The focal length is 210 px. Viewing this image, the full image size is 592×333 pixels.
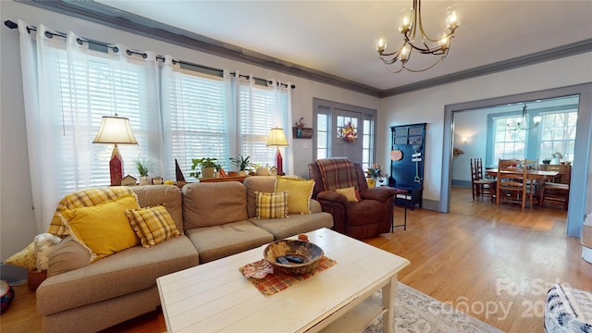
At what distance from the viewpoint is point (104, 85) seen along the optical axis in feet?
7.14

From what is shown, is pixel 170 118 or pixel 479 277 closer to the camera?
pixel 479 277

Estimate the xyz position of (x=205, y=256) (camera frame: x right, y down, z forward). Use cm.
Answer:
(-69, 69, 163)

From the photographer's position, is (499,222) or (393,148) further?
(393,148)

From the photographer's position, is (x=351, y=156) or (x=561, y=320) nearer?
(x=561, y=320)

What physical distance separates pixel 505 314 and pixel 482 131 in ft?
23.1

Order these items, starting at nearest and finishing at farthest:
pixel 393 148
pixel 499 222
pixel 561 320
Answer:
pixel 561 320 < pixel 499 222 < pixel 393 148

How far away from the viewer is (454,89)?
4.00 metres

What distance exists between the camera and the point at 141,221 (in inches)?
65.9

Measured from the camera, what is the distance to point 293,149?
3631mm

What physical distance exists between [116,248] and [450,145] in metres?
5.09

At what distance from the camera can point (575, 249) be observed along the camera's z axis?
257 cm

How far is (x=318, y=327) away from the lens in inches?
37.6

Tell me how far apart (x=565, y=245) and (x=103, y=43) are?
582 cm

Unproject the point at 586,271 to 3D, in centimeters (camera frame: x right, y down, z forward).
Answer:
(289, 104, 211)

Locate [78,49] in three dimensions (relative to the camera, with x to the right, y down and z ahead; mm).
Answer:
(-2090, -1123, 2037)

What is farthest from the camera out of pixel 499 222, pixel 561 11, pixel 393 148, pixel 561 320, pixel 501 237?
pixel 393 148

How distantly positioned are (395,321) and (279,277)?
984 mm

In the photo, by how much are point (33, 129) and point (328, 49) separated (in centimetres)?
328

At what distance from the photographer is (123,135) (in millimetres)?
1942

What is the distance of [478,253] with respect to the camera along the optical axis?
2484 mm

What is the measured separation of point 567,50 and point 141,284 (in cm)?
548

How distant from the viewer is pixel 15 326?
57.1 inches
